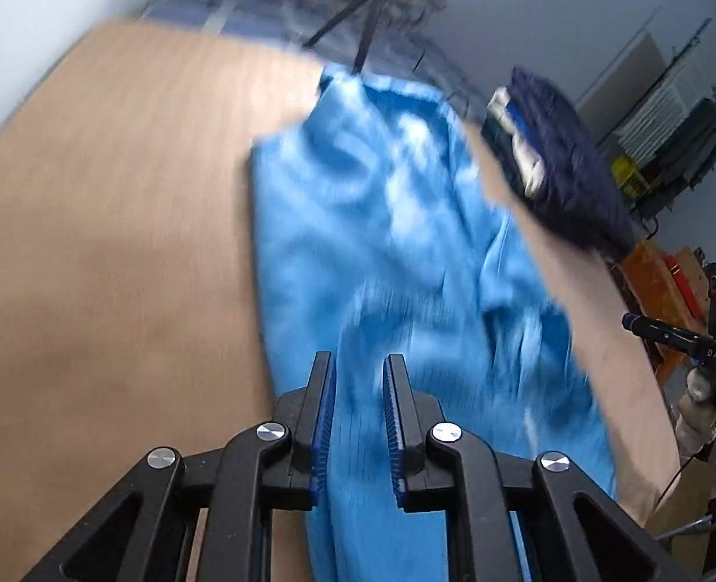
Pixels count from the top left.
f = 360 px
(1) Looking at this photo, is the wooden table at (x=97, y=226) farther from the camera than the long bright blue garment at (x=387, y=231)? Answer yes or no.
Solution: no
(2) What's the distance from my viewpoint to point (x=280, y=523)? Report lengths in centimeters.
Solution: 15.1
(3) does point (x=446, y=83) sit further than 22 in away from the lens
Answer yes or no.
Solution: yes
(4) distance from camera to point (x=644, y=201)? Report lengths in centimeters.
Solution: 219.3
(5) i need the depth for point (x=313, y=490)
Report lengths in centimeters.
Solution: 6.9
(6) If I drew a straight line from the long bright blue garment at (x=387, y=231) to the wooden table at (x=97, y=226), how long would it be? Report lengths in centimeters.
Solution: 22.3
